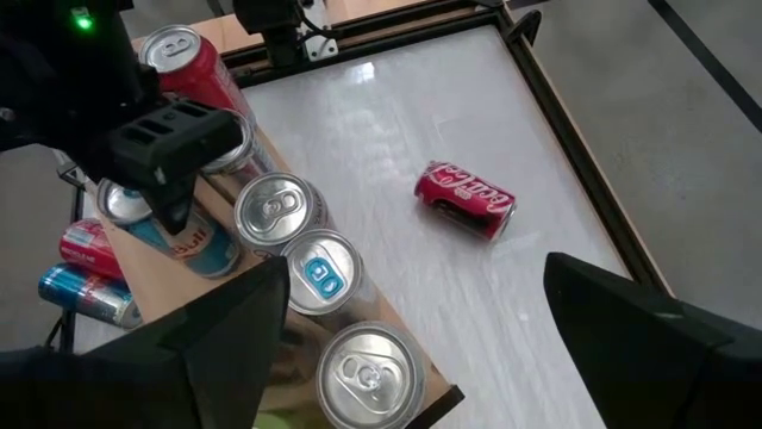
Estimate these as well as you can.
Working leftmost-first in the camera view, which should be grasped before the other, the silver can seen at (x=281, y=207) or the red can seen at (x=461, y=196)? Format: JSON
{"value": "the silver can"}
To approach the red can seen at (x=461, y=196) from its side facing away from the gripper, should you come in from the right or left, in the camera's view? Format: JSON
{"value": "right"}
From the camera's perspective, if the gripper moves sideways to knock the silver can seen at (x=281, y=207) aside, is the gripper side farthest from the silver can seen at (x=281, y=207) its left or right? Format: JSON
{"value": "right"}
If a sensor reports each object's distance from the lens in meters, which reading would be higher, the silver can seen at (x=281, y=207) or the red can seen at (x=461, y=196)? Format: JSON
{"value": "the red can"}
